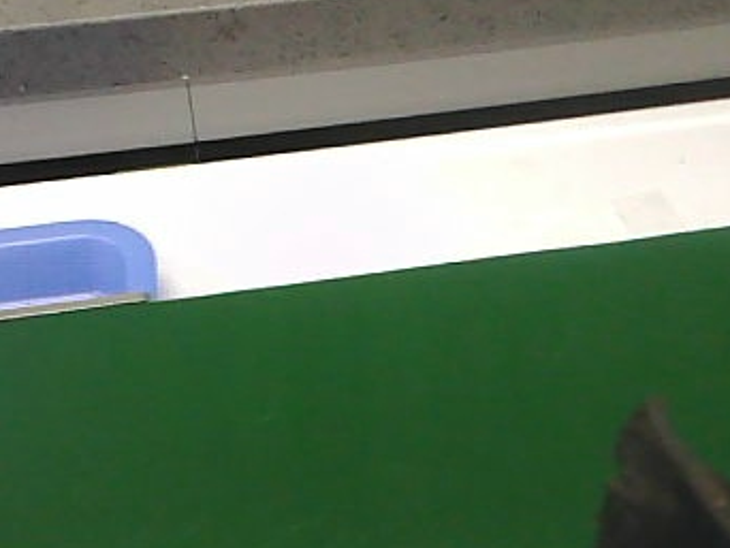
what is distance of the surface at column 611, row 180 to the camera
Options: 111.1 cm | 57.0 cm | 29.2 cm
57.0 cm
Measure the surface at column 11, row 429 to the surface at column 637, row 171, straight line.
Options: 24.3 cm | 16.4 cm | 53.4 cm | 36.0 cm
36.0 cm
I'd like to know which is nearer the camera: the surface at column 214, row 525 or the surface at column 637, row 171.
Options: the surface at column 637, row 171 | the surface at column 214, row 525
the surface at column 214, row 525
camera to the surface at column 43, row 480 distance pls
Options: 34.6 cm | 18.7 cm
34.6 cm
